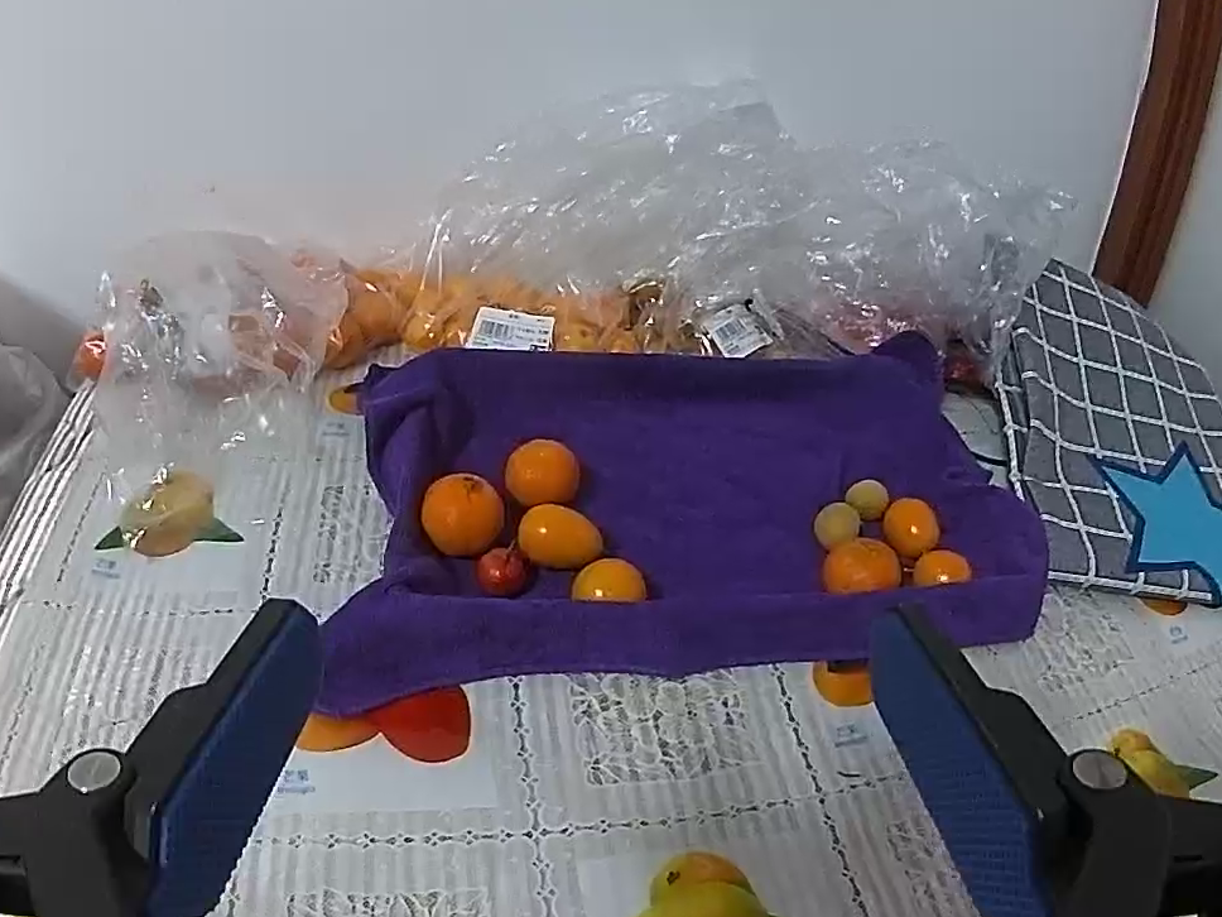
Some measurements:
| 3D distance between the oval orange fruit seen at <864, 563> and the purple terry towel seen at <710, 467> | 5 inches |
| deeper of the purple terry towel seen at <710, 467> and the oval orange fruit seen at <864, 563> | The purple terry towel |
